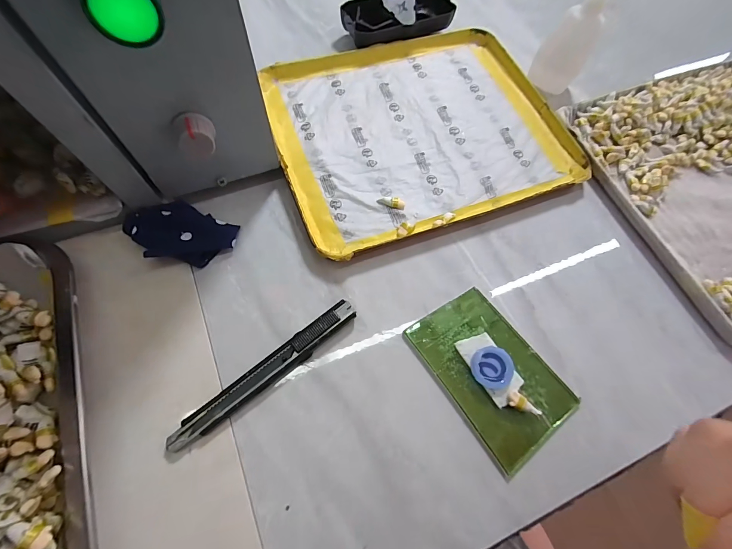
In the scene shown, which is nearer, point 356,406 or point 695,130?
point 356,406

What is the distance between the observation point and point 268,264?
0.246 metres

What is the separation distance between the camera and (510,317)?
9.49 inches

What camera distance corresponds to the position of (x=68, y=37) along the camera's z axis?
147 millimetres

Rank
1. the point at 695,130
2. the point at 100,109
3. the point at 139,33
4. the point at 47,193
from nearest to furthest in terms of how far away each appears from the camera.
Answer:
the point at 139,33 < the point at 100,109 < the point at 47,193 < the point at 695,130

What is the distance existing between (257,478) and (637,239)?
1.074ft

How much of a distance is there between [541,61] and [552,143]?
0.281 feet

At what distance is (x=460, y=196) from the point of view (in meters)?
0.276

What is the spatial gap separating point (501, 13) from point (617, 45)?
135mm

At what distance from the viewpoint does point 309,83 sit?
12.28 inches

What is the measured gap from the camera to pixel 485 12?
0.370 meters

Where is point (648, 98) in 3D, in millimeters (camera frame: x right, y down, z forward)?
(260, -162, 308)

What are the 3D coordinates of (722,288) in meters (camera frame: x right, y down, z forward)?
(0.258, 0.010, 0.242)

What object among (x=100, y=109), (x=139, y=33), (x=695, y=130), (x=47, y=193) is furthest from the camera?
(x=695, y=130)

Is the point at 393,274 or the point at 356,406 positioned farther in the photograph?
the point at 393,274

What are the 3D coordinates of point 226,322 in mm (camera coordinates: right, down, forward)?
(-96, 33, 229)

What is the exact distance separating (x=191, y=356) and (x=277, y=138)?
0.184 metres

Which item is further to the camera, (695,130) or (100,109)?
(695,130)

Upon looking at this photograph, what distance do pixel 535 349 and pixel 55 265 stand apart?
1.074 feet

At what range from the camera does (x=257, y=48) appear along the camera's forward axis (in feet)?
1.078

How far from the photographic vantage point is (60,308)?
0.205m

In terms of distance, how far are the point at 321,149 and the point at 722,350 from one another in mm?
337

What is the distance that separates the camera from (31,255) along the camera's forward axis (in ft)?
0.707
